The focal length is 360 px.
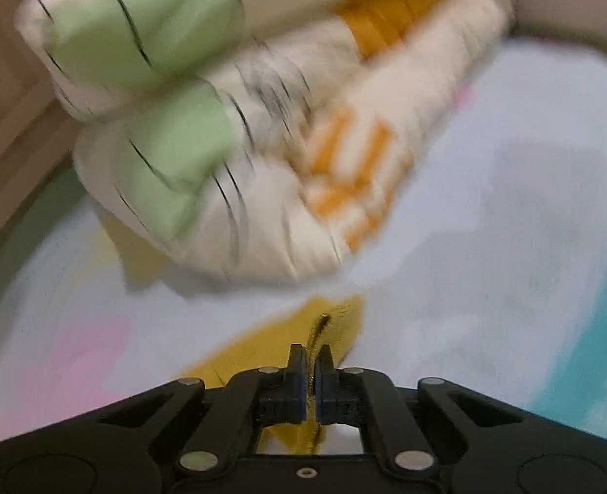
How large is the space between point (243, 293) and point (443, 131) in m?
0.175

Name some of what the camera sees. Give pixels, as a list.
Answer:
- rolled floral quilt (230, 119)

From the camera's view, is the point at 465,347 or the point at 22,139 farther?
the point at 22,139

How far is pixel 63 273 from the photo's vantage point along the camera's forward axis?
0.379m

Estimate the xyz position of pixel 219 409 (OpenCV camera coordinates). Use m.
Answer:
(-0.019, 0.036, 0.073)

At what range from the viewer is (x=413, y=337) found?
157mm

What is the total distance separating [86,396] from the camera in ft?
0.749

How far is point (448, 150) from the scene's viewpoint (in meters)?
0.223

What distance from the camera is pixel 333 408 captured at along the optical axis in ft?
0.302

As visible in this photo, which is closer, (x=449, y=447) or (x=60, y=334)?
(x=449, y=447)

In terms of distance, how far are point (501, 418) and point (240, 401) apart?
0.060m

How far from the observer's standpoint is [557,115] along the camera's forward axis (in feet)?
0.670

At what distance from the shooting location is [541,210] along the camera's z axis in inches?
6.71

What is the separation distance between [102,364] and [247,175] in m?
0.193

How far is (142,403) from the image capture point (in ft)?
0.244

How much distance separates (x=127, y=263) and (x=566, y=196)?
13.62 inches

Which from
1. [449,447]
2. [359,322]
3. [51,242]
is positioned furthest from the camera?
[51,242]

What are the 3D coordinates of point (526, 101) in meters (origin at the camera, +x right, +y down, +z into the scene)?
(0.167, -0.115, 0.223)
